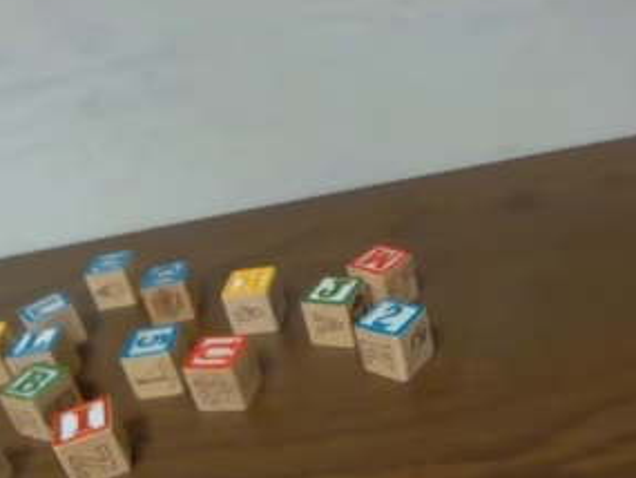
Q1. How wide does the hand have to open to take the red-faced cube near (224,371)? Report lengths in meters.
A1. 0.040 m

